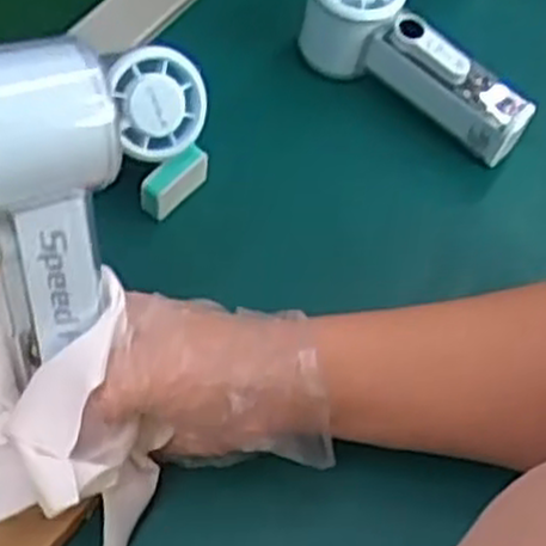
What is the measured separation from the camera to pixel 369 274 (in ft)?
1.94

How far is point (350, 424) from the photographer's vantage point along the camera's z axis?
42.9 centimetres

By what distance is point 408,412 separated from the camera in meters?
0.43

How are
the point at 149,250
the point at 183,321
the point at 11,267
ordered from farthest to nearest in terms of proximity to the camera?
the point at 149,250
the point at 183,321
the point at 11,267

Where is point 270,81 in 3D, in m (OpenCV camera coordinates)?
(-0.002, -0.116, 0.600)

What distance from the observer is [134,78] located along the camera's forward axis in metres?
0.49

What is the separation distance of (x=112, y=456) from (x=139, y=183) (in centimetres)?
18.1

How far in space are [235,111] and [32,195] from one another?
245mm

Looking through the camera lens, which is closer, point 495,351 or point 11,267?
point 11,267

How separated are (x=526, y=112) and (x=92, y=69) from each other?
29.4cm

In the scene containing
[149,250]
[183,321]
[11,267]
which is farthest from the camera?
[149,250]

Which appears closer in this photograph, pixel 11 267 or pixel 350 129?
pixel 11 267

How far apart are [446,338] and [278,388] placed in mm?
95

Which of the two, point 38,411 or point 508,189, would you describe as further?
point 508,189

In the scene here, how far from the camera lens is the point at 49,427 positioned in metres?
0.36

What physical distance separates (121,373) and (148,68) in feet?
0.63

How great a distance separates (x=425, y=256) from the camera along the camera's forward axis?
58.9cm

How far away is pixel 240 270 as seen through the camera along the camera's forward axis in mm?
572

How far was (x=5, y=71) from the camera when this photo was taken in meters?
0.33

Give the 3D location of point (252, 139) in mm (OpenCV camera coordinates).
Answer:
(-12, -78, 570)

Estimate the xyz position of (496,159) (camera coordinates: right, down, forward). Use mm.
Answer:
(130, -65, 566)

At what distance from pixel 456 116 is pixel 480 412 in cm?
20.1

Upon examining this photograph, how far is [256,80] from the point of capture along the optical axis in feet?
1.96
